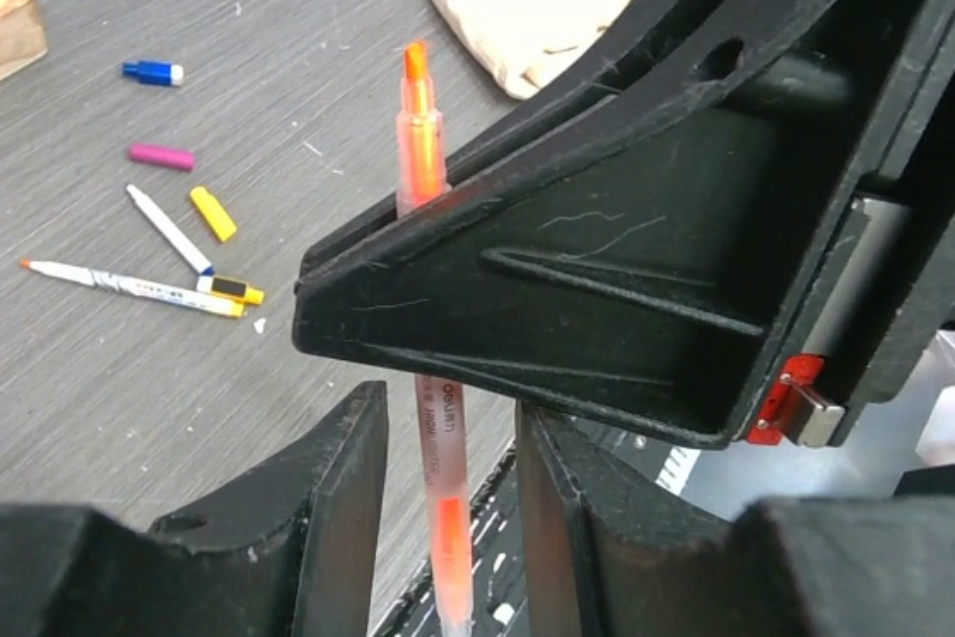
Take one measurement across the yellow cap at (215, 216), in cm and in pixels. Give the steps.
Real size ≈ 4.3 cm
Edges: (194, 188), (231, 237)
Apparent size = √((231 - 194)² + (237 - 188)²) = 61 px
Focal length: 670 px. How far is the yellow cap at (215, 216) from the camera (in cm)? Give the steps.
Depth = focal length × real size / apparent size = 670 × 4.3 / 61 = 47.2 cm
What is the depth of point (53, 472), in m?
0.383
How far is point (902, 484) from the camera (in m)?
0.636
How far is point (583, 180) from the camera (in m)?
0.108
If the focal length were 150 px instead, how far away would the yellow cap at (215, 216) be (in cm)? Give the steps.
Depth = focal length × real size / apparent size = 150 × 4.3 / 61 = 10.6 cm
